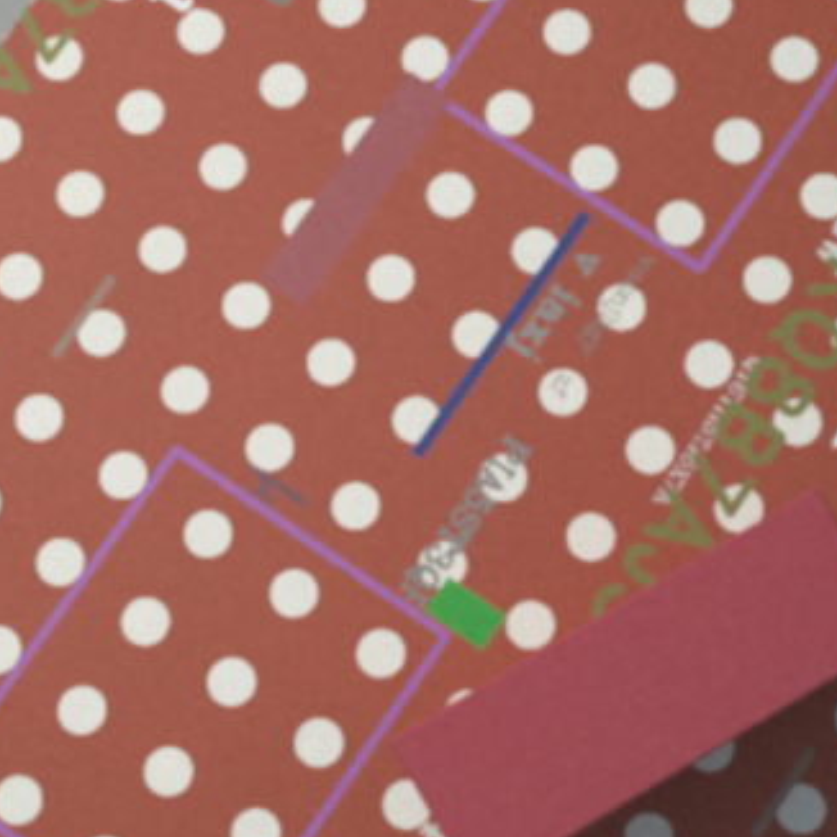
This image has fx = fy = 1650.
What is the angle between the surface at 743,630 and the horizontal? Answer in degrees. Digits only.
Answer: 0
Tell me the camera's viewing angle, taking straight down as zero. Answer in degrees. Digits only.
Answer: 14
